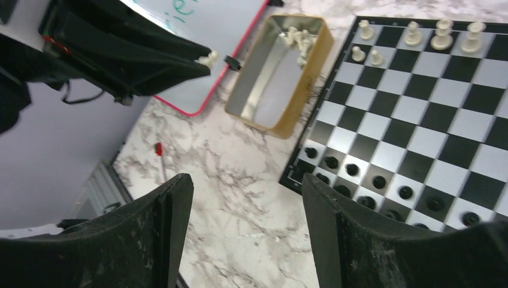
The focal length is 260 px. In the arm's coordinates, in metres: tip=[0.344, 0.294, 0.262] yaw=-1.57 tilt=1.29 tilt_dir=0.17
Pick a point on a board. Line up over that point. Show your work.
Board: pixel (408, 122)
Going straight down, the gripper lands at: (344, 216)
Offset right in the picture ≈ 0.095 m
Offset up in the picture ≈ 0.105 m
Picture right, in the arm's axes = (cos(yaw), sin(yaw)) = (cos(-1.57), sin(-1.57)) = (0.001, -1.000)
Picture up, in the arm's axes = (-sin(yaw), cos(yaw)) = (1.000, 0.001)
Move = offset right × picture right + offset up × picture up = 0.095 × (0.001, -1.000) + 0.105 × (1.000, 0.001) = (0.105, -0.095) m
Target = tip + move = (0.344, 0.294) + (0.105, -0.095) = (0.449, 0.199) m
Length of the move = √(0.105² + (-0.095)²) = 0.142 m
Lined up to begin with (within 0.02 m)? 0.142 ≥ 0.02, so no
